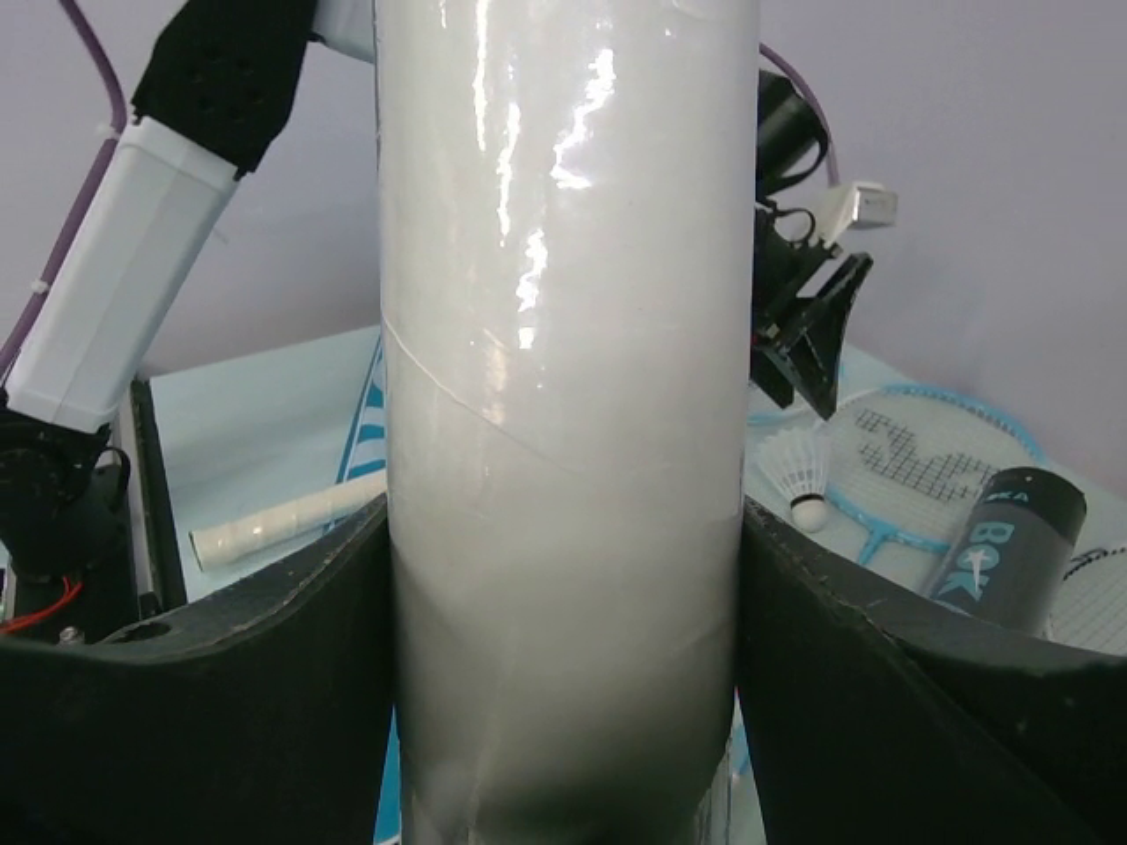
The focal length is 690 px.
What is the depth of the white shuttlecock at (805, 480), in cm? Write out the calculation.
True size ~ 4.3 cm
Edge pixels: (770, 480), (826, 480)
Size in pixels = 826 - 770 = 56 px
Depth = focal length * true size / size in pixels = 690 * 4.3 / 56 = 53.0 cm
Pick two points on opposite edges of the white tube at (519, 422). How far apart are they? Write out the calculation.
True size ~ 5.5 cm
Edge pixels: (390, 422), (743, 422)
Size in pixels = 743 - 390 = 353 px
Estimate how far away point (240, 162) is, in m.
0.363
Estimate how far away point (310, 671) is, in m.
0.086
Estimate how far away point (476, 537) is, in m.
0.097
